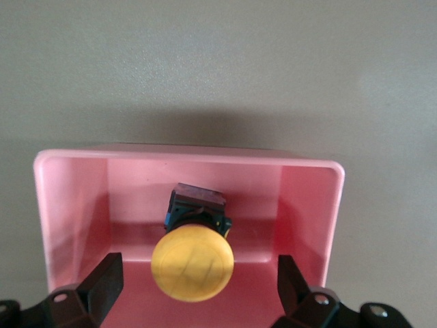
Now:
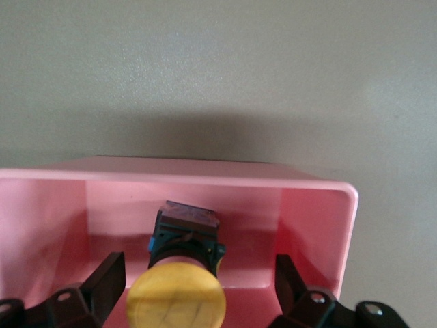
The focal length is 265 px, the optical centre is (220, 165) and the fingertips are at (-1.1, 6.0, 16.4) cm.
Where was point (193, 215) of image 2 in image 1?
[203, 195]
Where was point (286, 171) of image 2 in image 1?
[285, 153]
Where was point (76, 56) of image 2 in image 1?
[102, 58]
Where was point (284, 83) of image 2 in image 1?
[286, 77]
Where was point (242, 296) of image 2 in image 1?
[245, 269]
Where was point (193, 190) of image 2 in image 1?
[202, 173]
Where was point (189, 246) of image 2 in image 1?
[201, 217]
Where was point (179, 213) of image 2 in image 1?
[190, 193]
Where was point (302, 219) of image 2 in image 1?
[298, 197]
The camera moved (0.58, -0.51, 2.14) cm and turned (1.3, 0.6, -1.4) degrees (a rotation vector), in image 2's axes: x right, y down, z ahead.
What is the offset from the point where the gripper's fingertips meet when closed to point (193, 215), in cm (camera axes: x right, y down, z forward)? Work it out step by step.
Same point in image 1: (203, 195)
Lens distortion: small
Without the rotation = (203, 195) rotated by (-1.3, -0.6, 1.4) degrees = (199, 201)
Disparity in y = 201 - 215 = -14 px
Pixels from centre = 201 - 165 = 36 px
Depth = (focal length * move down - pixels from centre * move ahead) / disparity = (265 * (-0.51) - 36 * 2.14) / (-14) = (-135.15 - 77.04) / (-14) = -212.19 / (-14) = 15.2 cm
Right of the camera = (x - centre x) * depth / focal length = (193 - 220) * 15.2 / 265 = -1.5 cm
Down from the camera = (y - centre y) * depth / focal length = (215 - 165) * 15.2 / 265 = 2.9 cm
From the fingertips = (right, down, depth) - fingertips = (-1.5, 2.9, 15.2) - (-1.1, 6.0, 16.4) = (-0.4, -3.1, -1.2) cm
Between the fingers? no
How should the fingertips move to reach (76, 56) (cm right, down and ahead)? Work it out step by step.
Same point in image 1: (102, 58)
Lens distortion: small
Without the rotation = (102, 58) rotated by (-1.3, -0.6, 1.4) degrees = (102, 62)
Disparity in x = 102 - 76 = 26 px
Pixels from centre = 102 - 220 = -118 px
Depth = (focal length * move right - pixels from centre * move ahead) / disparity = (265 * 0.58 - (-118) * 2.14) / 26 = (153.7 - (-252.52)) / 26 = 406.22 / 26 = 15.6 cm
Right of the camera = (x - centre x) * depth / focal length = (76 - 220) * 15.6 / 265 = -8.5 cm
Down from the camera = (y - centre y) * depth / focal length = (56 - 165) * 15.6 / 265 = -6.4 cm
From the fingertips = (right, down, depth) - fingertips = (-8.5, -6.4, 15.6) - (-1.1, 6.0, 16.4) = (-7.4, -12.4, -0.8) cm
Between the fingers? no
